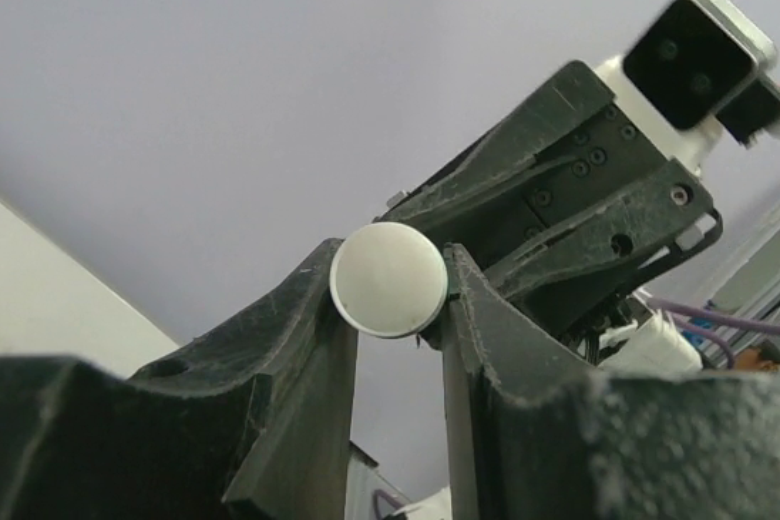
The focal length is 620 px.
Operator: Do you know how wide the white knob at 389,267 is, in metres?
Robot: It measures about 0.021 m.
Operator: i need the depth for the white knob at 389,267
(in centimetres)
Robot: I'd estimate 11.1 cm.
